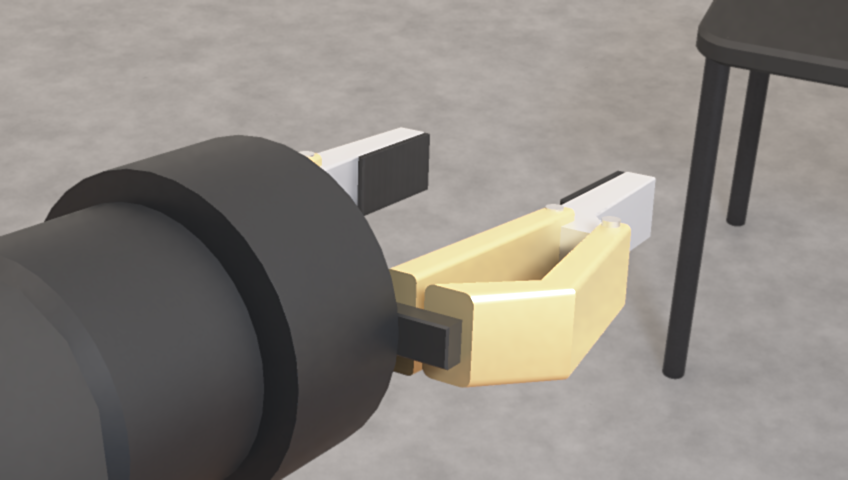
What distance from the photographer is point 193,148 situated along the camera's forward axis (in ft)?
0.968

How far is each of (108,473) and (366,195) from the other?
0.169 meters

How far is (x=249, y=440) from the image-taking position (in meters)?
0.273

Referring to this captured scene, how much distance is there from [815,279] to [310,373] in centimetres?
177.1

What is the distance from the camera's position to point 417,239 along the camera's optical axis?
2.019 metres

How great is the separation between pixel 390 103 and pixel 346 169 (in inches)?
77.93

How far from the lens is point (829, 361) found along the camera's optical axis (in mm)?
1802

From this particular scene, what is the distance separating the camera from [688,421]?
5.578ft

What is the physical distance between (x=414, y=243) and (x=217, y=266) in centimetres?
174.4

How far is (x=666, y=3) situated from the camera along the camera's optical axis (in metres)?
2.718

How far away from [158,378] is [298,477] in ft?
4.546

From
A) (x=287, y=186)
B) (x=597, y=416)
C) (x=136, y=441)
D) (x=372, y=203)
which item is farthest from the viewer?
(x=597, y=416)

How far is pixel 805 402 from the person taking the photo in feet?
5.687

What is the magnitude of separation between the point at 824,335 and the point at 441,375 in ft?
5.354

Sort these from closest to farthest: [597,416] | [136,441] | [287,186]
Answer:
[136,441] < [287,186] < [597,416]

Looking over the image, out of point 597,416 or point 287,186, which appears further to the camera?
point 597,416

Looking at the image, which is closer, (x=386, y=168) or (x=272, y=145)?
(x=272, y=145)

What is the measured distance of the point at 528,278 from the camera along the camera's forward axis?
1.099 ft

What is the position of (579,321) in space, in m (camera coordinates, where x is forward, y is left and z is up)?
(0.305, -0.033, -0.017)

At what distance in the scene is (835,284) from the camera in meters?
1.944

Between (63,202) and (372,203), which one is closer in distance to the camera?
(63,202)

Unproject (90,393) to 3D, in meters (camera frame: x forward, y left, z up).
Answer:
(0.238, 0.055, -0.026)

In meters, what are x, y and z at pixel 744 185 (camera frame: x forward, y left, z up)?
(2.025, -0.453, 0.077)
